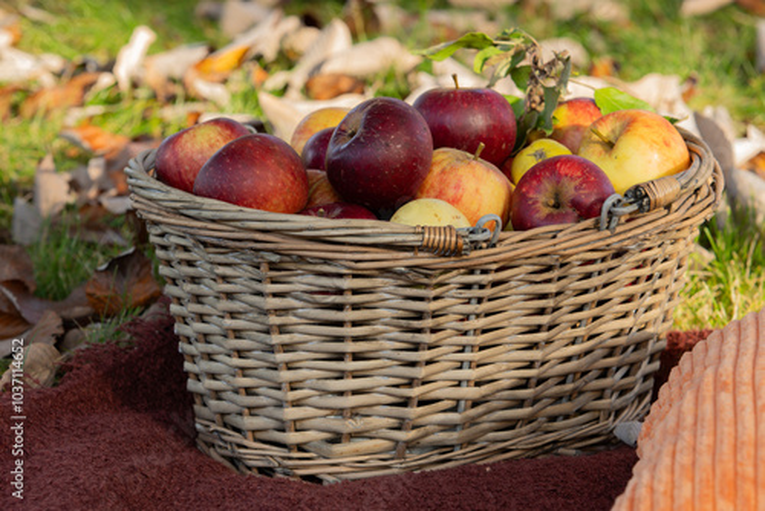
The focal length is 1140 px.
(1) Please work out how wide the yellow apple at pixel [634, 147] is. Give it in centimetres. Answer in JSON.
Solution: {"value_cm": 8.2}
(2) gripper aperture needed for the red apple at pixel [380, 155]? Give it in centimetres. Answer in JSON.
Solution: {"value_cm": 7.8}
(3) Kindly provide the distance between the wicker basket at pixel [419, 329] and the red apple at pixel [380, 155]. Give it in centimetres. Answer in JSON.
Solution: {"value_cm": 12.7}
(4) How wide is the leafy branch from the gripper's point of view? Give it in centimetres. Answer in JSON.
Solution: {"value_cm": 9.2}
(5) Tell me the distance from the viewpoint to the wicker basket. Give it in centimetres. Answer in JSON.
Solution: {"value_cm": 75.4}
